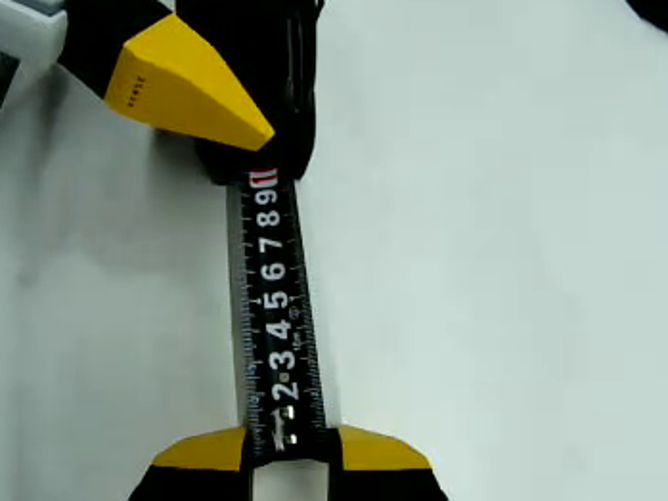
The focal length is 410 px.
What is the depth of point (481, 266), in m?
0.152
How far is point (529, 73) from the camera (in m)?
0.197
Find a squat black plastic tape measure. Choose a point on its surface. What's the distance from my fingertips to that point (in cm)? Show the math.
Where the fingertips would meet: at (302, 411), depth ≈ 12.5 cm
Squat black plastic tape measure: at (284, 408), depth ≈ 10.9 cm
Forward = object depth − fingertip depth = 10.9 − 12.5 = -1.6 cm
Right of the fingertips ≈ -0.6 cm
Down from the fingertips ≈ -0.9 cm
Straight-line distance = √(forward² + right² + down²) = √((-1.6)² + (-0.6)² + (-0.9)²) = 1.9 cm
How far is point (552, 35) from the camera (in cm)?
21.5
